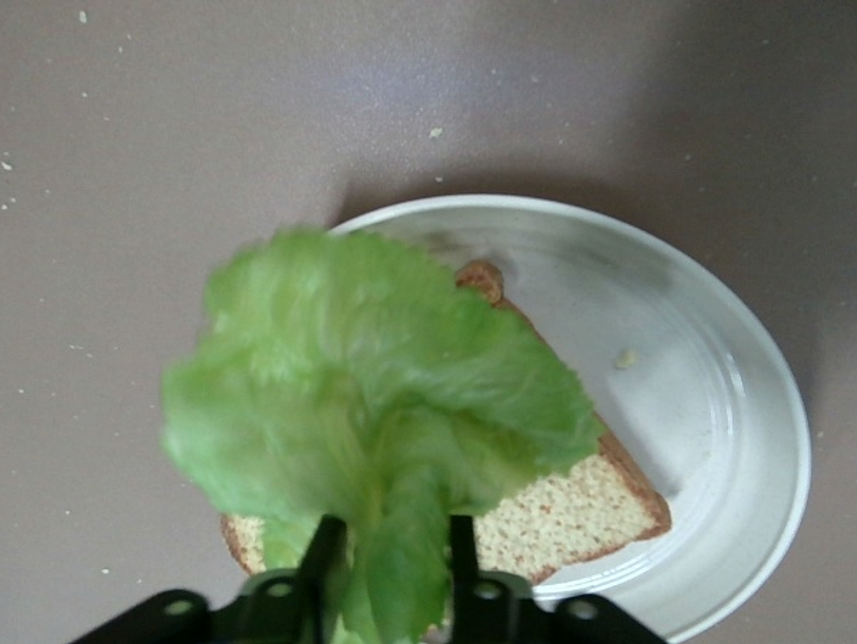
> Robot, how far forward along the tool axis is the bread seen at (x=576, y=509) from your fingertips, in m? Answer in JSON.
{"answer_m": 0.027}
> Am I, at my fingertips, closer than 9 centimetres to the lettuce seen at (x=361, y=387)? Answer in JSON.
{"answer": true}
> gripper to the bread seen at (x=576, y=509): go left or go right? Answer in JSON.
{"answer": "right"}
